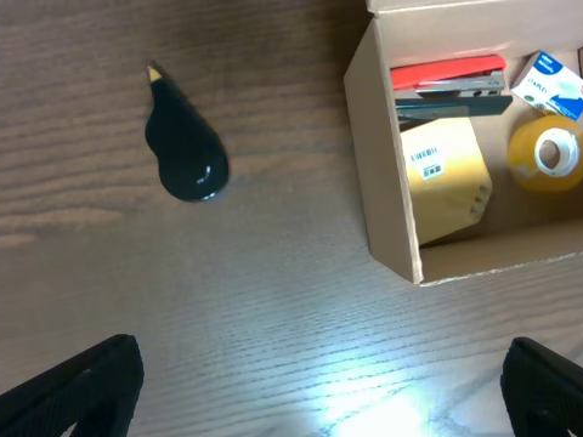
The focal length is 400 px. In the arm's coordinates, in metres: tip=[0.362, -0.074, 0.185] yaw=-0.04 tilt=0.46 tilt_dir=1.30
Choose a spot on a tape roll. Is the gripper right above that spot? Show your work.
Tape roll: pixel (549, 149)
Going straight down, the gripper lands at: (287, 262)
Offset right in the image ≈ 0.194 m
Offset up in the image ≈ 0.086 m
Image right, in the arm's axes = (cos(yaw), sin(yaw)) = (cos(-0.04), sin(-0.04)) = (0.999, -0.040)
Image up, in the arm's axes = (-sin(yaw), cos(yaw)) = (0.040, 0.999)
Move = offset right × image right + offset up × image up = 0.194 × (0.999, -0.040) + 0.086 × (0.040, 0.999) = (0.197, 0.078) m
Target = tip + move = (0.362, -0.074) + (0.197, 0.078) = (0.559, 0.004) m
Distance to move = √(0.197² + 0.078²) = 0.212 m
Lined up (within 0.02 m)? 0.212 ≥ 0.02, so no
